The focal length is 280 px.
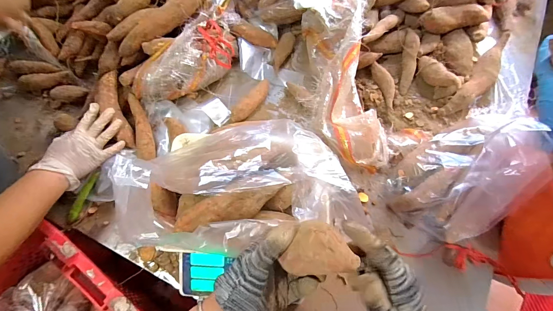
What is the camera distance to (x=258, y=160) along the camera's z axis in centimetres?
41.2

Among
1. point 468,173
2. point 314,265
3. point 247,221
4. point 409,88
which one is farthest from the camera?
point 409,88

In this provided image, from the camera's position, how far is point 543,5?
845mm

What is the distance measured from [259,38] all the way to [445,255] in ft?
2.20

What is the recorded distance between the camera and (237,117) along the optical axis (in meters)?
0.65

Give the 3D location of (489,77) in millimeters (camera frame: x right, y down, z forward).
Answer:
(502, -185, 666)

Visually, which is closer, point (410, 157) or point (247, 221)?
point (247, 221)

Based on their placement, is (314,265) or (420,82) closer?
(314,265)

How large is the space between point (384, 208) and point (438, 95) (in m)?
0.32

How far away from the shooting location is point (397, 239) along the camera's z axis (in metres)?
0.58

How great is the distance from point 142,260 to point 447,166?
62.4 centimetres

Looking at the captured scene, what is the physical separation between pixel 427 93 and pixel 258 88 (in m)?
0.42

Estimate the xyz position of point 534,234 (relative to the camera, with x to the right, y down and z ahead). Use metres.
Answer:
(0.504, 0.156, 0.553)

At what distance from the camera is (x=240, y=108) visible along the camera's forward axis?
645 millimetres

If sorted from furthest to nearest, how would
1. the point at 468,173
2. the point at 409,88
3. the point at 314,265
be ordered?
the point at 409,88
the point at 468,173
the point at 314,265

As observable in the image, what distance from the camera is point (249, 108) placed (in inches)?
25.70

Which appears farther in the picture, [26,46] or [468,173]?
[26,46]

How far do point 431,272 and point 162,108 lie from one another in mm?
677

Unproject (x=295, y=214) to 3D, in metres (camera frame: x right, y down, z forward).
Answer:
(0.029, 0.091, 0.439)

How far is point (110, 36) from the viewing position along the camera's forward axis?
628 mm

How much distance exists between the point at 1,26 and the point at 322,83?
60.9 centimetres

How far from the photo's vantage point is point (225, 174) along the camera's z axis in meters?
0.38

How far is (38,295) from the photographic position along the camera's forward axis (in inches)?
24.13
